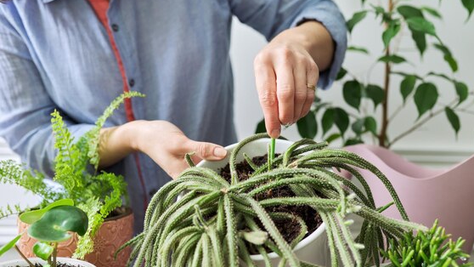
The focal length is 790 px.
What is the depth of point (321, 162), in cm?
94.3
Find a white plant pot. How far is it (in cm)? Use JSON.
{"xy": [301, 251], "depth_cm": 88.1}
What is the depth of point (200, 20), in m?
1.540
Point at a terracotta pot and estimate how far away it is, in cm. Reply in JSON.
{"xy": [100, 260], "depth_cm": 107.6}
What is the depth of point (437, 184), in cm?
112.0
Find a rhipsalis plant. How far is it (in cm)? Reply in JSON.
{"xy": [426, 258], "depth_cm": 86.5}
